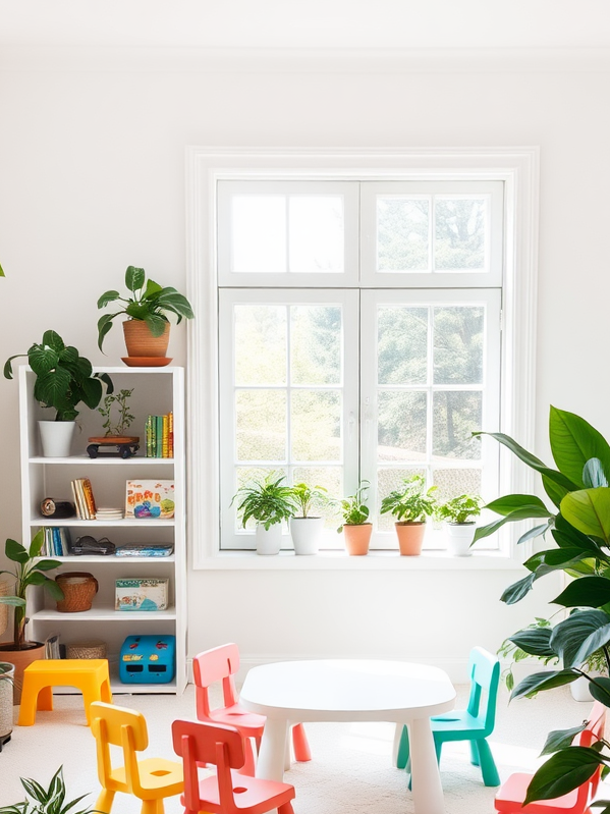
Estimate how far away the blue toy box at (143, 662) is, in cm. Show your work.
Edges: (119, 659), (175, 659)
Actual size ≈ 25.7 cm
Size in pixels = 175 − 119 = 56 px
Focal length ≈ 1170 px
Depth = focal length × actual size ÷ size in pixels = 1170 × 25.7 ÷ 56 = 536.9 cm
